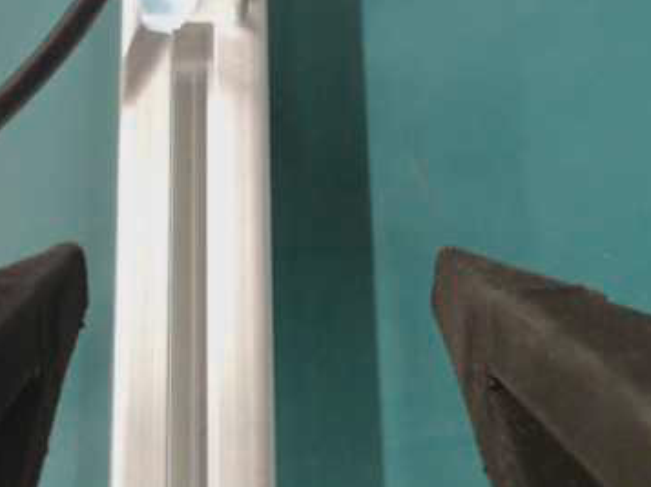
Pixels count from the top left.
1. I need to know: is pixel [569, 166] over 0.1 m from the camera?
Yep
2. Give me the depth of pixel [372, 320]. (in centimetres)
Depth: 24.2 cm.
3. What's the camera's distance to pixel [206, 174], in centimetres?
Roughly 22.7 cm from the viewpoint.
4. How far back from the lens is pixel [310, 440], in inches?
The camera is 9.2 in from pixel [310, 440].
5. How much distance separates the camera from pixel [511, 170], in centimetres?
25.3 cm or so.
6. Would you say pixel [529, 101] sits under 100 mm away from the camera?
Nope
